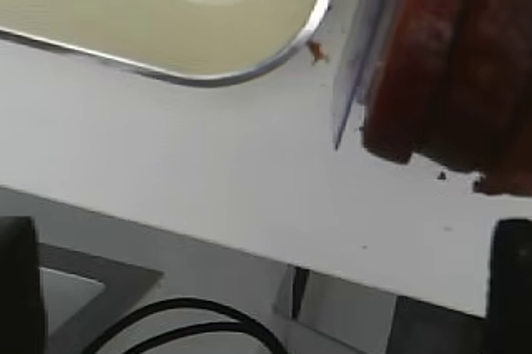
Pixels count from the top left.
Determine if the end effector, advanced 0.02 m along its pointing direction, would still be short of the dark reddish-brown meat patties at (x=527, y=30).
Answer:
yep
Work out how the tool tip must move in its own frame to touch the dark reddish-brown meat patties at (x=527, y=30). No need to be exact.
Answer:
right 4 cm; up 3 cm; forward 3 cm
